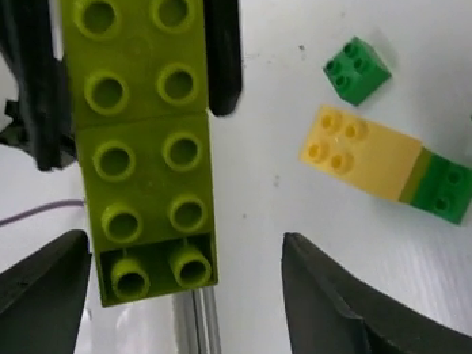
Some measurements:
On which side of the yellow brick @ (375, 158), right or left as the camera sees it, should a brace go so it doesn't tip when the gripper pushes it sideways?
right

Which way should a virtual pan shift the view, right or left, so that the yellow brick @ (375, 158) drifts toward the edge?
left

